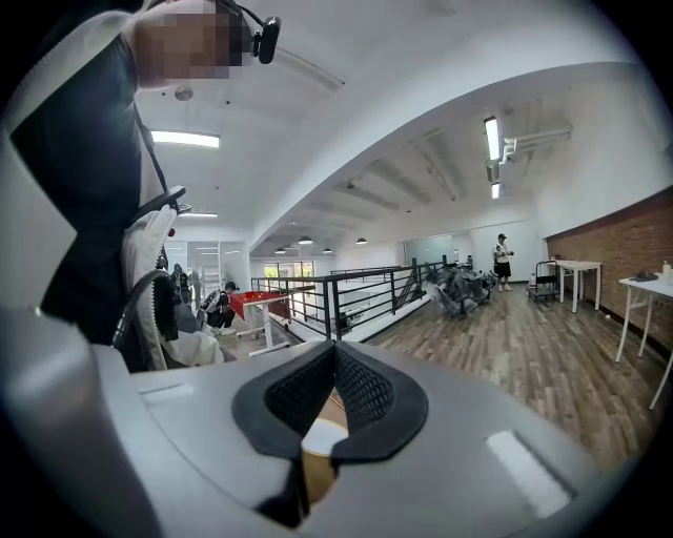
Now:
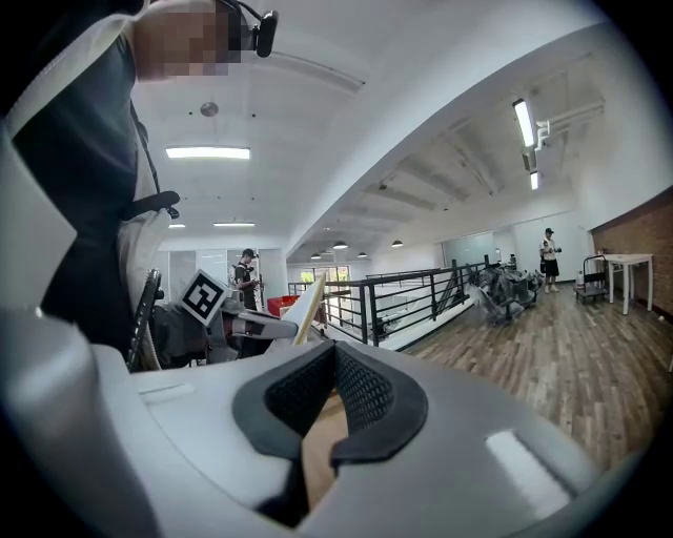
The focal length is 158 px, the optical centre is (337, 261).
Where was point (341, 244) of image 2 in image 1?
[306, 239]
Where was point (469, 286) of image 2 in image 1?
[426, 283]
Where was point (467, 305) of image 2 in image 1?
[424, 300]
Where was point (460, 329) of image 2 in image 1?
[417, 322]
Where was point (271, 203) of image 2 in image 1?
[236, 193]
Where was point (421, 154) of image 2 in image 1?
[390, 158]
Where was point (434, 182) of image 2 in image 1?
[400, 185]
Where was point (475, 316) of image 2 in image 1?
[432, 311]
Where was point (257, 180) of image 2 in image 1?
[223, 168]
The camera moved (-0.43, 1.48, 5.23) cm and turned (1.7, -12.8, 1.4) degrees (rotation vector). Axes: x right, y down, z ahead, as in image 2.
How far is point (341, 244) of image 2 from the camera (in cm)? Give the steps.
Same point in image 1: (306, 239)
Lens distortion: small
With the camera's turn undone = (306, 239) rotated by (-1.7, 12.8, -1.4) degrees = (341, 244)
Shift in x = 341 - 341 = 0 px, too small to triangulate
Depth by eye ≈ 562.2 cm
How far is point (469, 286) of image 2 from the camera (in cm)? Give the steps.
Same point in image 1: (426, 283)
Lens distortion: too large to triangulate
Depth by eye ≈ 221.9 cm
